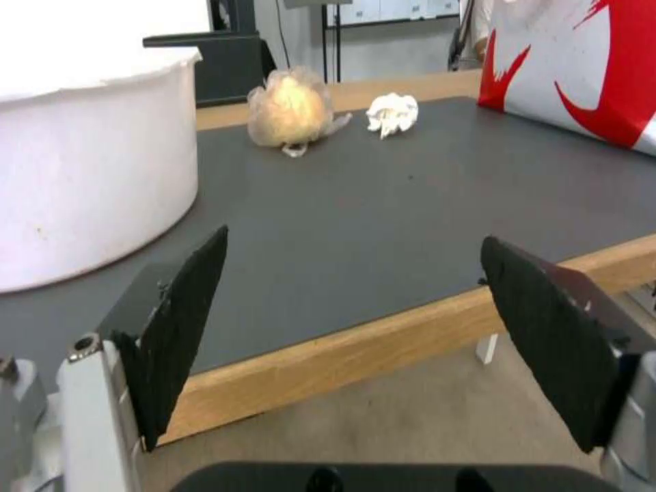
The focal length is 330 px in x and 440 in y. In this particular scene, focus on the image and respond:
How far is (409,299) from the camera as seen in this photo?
0.18 meters

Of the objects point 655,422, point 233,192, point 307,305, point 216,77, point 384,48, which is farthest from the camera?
point 384,48

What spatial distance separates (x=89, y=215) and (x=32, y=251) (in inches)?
1.27

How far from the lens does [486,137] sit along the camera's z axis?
0.39m

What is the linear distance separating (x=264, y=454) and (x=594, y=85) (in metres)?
0.95

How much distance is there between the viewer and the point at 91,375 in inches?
2.56

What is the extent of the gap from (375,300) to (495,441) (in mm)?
934

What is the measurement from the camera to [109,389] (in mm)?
64

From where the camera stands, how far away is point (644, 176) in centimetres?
28.3

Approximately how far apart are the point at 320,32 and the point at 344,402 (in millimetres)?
2541

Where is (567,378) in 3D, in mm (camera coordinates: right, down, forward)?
(60, 24, 82)

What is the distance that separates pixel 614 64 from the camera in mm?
320

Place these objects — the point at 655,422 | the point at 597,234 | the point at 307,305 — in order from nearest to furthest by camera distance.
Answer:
the point at 655,422
the point at 307,305
the point at 597,234

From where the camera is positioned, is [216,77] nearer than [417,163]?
No

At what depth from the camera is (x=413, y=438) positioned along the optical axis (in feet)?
3.05

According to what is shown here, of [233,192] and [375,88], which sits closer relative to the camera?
[233,192]

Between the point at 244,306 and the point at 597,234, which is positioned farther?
the point at 597,234

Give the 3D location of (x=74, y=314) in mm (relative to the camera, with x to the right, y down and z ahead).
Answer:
(-138, 27, 180)

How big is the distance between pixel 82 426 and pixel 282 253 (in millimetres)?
163

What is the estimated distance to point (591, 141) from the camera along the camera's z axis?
0.36m

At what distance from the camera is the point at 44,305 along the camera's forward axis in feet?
0.61

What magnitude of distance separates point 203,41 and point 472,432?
3.205ft

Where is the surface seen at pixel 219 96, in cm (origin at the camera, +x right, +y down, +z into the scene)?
(-19.8, -20.9, 60.6)
